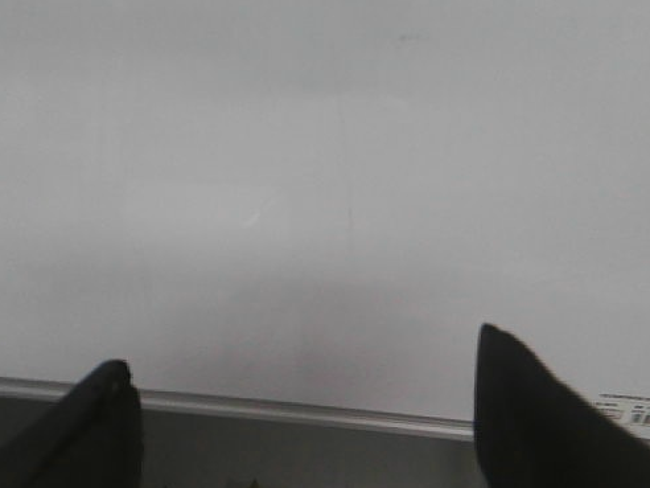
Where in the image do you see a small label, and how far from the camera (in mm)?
[646, 413], 401 mm

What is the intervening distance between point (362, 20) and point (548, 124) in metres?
0.10

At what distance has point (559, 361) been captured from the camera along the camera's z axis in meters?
0.38

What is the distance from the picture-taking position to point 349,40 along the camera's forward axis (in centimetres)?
27.4

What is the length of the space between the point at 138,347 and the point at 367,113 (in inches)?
8.25

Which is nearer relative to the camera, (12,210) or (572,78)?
(572,78)

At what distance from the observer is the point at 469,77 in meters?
0.28

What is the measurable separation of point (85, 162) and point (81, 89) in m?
0.04

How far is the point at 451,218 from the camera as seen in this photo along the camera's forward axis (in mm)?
325

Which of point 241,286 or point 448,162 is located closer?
point 448,162

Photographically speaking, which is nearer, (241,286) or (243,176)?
(243,176)

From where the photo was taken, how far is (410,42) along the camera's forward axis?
0.897 ft

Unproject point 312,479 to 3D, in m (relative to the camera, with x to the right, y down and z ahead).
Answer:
(-0.021, 0.376, 1.059)

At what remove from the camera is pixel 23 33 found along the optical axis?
0.919ft

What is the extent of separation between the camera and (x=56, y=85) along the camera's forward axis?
0.965 ft

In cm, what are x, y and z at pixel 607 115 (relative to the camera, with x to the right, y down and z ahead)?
(12.2, -5.6, 28.8)

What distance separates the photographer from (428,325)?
37.0cm

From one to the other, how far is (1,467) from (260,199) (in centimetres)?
25.2
